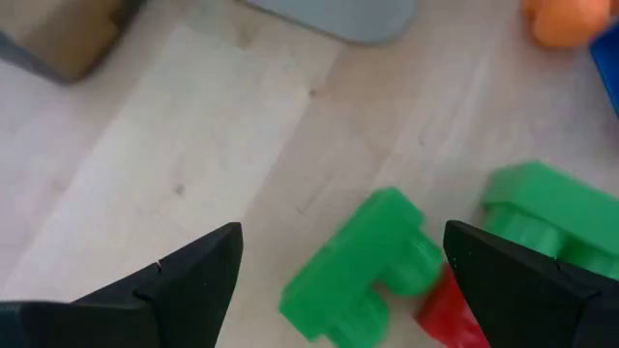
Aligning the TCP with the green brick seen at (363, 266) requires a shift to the right.
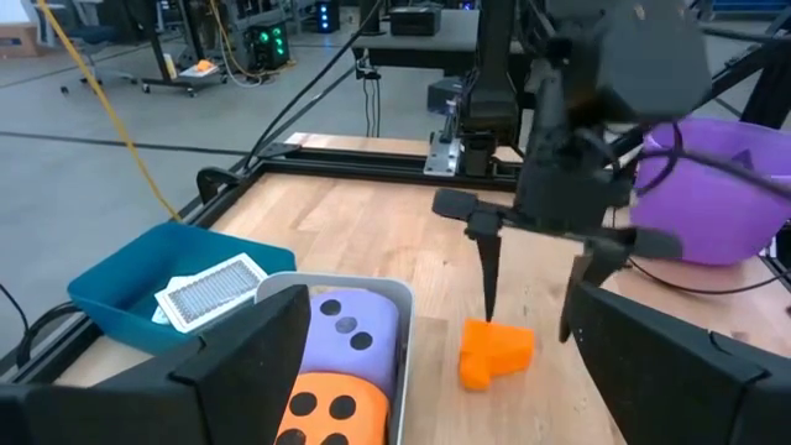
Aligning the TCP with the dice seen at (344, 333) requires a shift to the left.
